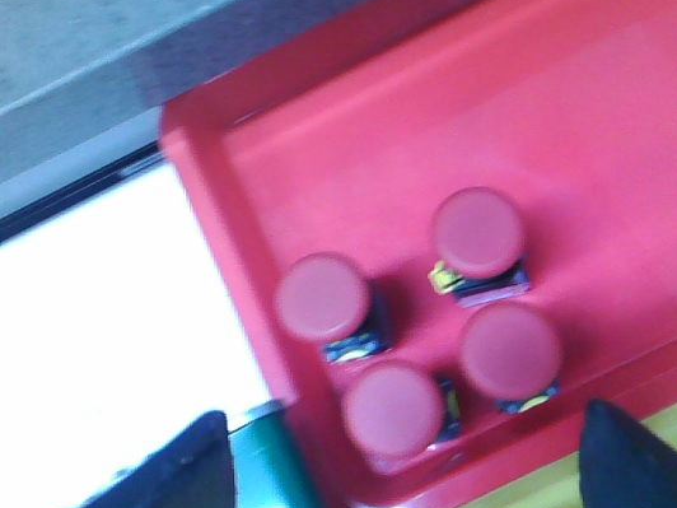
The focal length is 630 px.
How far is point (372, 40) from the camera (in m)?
0.346
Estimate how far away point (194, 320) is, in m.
0.342
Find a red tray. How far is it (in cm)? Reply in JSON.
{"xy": [643, 120], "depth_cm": 32.9}
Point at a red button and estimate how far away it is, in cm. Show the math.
Position in the image: (510, 343)
Edge pixels: (461, 350), (561, 350)
Size in pixels = 561 - 461 = 100 px
Physical size ~ 3.8 cm
Depth = focal length * physical size / size in pixels = 630 * 3.8 / 100 = 23.9 cm
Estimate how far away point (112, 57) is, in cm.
27.2
